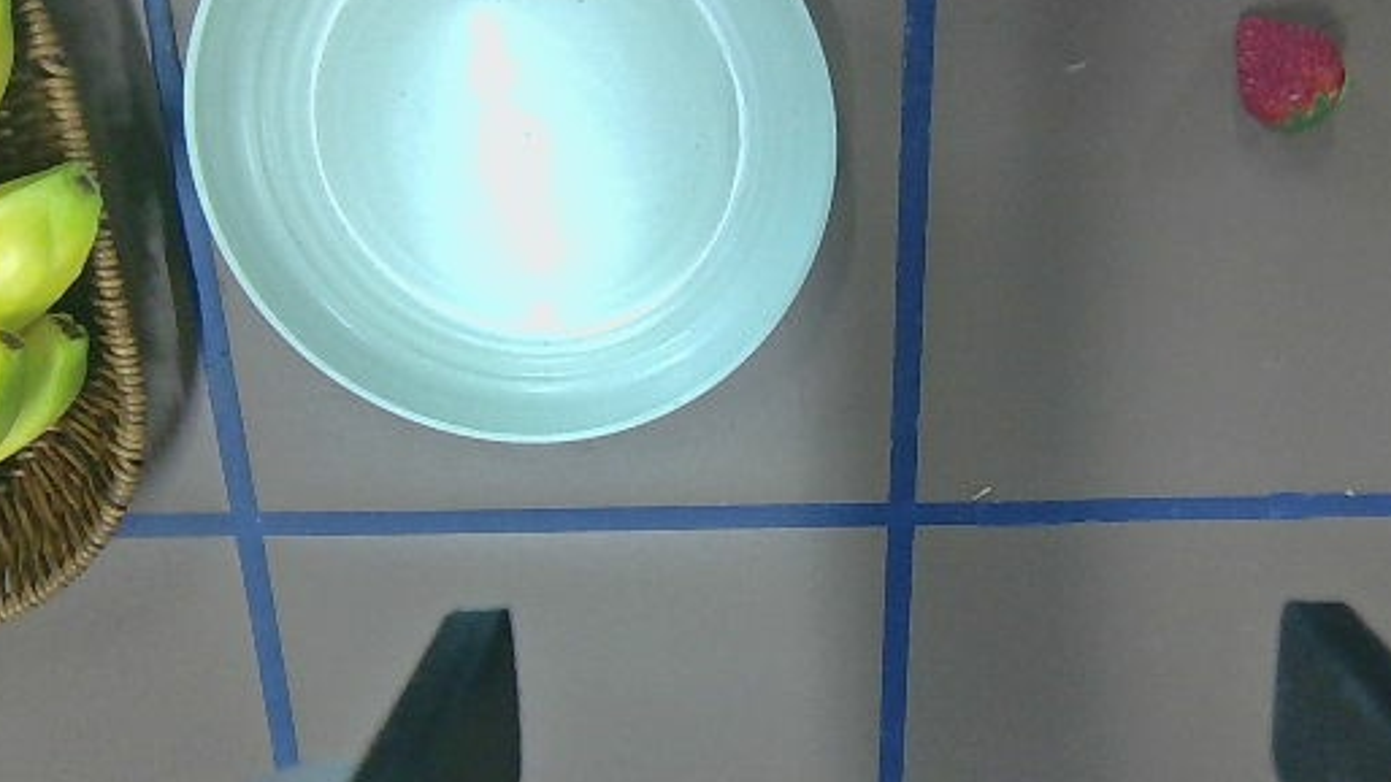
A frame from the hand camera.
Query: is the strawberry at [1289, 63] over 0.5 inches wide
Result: Yep
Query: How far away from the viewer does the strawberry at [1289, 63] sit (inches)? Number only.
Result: 15.2
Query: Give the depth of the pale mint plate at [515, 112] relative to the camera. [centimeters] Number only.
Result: 40.2
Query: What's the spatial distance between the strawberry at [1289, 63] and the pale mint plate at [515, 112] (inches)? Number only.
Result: 9.5
